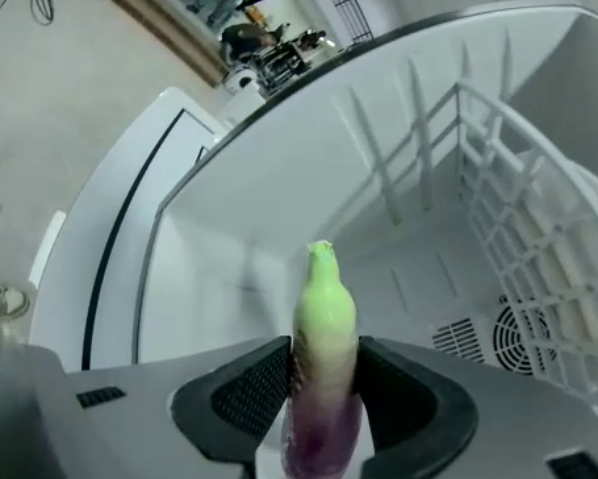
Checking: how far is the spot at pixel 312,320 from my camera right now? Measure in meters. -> 0.082 meters
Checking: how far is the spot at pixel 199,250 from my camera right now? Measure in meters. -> 0.173 meters
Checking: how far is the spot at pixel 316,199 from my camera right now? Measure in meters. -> 0.179 meters
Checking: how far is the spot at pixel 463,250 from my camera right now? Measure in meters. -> 0.173 meters
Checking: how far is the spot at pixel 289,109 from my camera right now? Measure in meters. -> 0.114 meters
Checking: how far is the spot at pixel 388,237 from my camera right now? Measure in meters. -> 0.228 meters
